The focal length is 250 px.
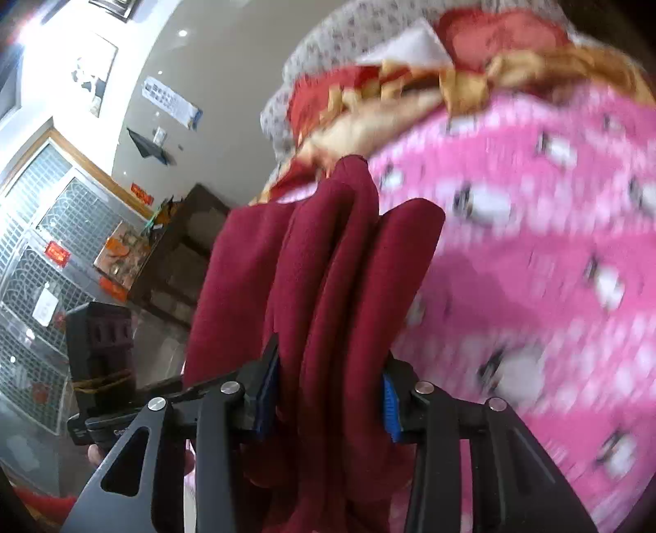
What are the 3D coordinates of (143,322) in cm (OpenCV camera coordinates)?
(-192.2, 48.6, 207.6)

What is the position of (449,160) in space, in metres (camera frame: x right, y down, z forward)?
(0.123, -0.118, 0.218)

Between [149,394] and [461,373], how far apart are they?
10.43 inches

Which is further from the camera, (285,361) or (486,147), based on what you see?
(486,147)

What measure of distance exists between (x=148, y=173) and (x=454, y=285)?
7.887ft

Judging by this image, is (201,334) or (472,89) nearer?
(201,334)

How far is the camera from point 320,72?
0.682m

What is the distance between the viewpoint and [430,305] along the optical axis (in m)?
0.195

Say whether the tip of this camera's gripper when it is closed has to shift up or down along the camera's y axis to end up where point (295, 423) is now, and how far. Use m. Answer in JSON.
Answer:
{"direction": "down", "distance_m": 0.027}

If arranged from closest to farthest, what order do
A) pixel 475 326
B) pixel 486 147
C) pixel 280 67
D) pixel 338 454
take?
pixel 338 454 < pixel 475 326 < pixel 486 147 < pixel 280 67

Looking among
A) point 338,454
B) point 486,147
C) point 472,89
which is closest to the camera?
point 338,454

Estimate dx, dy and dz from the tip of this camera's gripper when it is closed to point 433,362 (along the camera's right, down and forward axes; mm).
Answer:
(78, 29, 43)

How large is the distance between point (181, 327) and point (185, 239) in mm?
907

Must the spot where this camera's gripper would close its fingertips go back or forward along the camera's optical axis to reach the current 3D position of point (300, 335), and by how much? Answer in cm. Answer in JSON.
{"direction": "back", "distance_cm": 2.6}

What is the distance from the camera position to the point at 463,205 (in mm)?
188

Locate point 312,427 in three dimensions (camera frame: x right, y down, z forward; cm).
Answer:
(-0.7, 6.3, 9.1)

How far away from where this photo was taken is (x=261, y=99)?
42.78 inches

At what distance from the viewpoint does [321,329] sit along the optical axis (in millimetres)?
99

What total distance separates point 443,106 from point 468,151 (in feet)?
0.448

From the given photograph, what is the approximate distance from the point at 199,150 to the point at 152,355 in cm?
206.6

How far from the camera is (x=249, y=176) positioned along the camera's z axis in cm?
158.3

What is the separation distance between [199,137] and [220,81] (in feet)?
1.513

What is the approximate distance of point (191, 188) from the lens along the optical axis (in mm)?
1775

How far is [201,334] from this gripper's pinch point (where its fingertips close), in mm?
113

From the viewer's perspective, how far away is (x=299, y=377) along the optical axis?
0.323 feet

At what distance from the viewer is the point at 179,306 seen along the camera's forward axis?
2.096 metres

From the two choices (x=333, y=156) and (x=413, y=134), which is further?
(x=333, y=156)
